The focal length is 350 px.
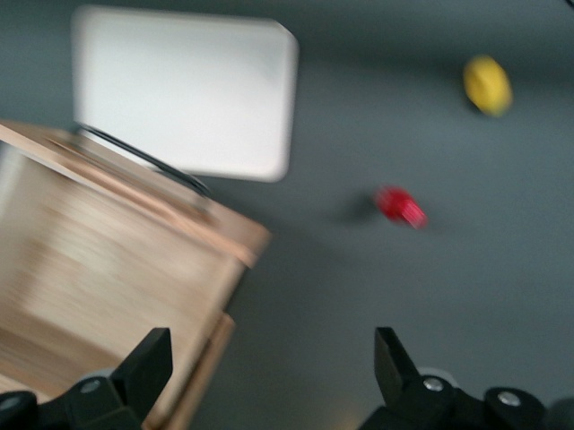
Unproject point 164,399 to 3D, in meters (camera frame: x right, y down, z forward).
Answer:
(-0.177, 0.257, 0.478)

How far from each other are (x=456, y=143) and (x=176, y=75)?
0.505 metres

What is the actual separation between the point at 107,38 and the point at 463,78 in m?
0.618

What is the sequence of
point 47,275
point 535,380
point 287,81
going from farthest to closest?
1. point 535,380
2. point 287,81
3. point 47,275

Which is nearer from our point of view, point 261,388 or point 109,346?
point 109,346

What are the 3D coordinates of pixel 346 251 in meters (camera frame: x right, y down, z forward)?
(0.102, 0.066, 0.638)

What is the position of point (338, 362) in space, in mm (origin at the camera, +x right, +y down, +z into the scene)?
(93, 287, 671)

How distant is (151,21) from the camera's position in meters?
0.588

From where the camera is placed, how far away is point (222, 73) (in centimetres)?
60.2

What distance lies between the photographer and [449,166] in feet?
1.998

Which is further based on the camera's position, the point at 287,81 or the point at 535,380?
the point at 535,380

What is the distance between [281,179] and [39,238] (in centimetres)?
36.9

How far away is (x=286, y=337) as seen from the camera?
2.186 ft

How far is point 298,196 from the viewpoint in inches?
24.61

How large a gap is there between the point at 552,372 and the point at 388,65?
0.658m

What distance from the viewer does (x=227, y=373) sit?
2.236ft

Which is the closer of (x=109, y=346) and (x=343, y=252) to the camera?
(x=109, y=346)

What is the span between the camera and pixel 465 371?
2.183 ft

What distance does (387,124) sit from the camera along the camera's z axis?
0.603m

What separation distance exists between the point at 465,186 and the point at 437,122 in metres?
0.125

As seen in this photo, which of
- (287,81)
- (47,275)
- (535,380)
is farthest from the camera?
(535,380)

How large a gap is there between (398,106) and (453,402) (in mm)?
580

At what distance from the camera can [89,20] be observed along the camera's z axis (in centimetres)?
58.7
